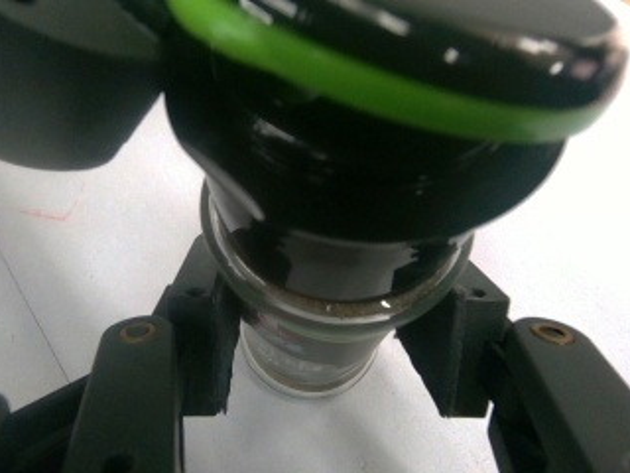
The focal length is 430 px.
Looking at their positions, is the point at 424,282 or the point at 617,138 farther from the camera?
the point at 617,138

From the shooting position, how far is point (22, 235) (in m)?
0.143

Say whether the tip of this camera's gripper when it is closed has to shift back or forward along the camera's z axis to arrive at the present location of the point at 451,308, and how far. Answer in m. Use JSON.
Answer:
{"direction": "back", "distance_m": 0.038}

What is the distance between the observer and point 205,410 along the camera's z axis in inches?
2.83

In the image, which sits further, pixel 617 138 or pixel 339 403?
pixel 617 138

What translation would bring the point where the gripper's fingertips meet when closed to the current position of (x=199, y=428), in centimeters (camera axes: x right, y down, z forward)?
(-3.2, 4.8, 0.6)

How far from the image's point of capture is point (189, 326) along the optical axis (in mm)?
69

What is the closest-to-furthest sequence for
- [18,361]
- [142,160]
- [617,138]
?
[18,361] → [142,160] → [617,138]

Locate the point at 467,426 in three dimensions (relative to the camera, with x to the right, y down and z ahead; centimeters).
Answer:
(4.3, 5.4, 12.5)

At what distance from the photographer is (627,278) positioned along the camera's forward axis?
0.152 meters

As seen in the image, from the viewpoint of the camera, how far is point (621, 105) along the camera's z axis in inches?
7.49

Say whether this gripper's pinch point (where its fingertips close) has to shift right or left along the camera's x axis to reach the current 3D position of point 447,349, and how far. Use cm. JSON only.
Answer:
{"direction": "right", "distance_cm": 2.3}

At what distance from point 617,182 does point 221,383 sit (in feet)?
0.554

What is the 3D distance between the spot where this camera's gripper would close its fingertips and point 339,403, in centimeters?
4.5

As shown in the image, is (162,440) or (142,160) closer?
(162,440)

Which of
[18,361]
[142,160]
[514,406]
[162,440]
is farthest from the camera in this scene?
[142,160]

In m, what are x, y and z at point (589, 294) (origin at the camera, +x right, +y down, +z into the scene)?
(0.090, 0.019, 0.148)

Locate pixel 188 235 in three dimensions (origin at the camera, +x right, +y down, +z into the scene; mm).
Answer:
(-45, 0, 147)

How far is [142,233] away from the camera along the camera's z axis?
14.7 cm

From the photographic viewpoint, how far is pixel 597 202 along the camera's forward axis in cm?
16.6

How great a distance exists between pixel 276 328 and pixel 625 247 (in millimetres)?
148

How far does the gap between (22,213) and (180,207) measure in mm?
58

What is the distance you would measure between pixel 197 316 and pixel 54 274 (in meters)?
0.097

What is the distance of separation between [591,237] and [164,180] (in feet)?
0.510

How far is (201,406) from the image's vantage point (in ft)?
0.234

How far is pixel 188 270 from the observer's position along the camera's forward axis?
0.254 ft
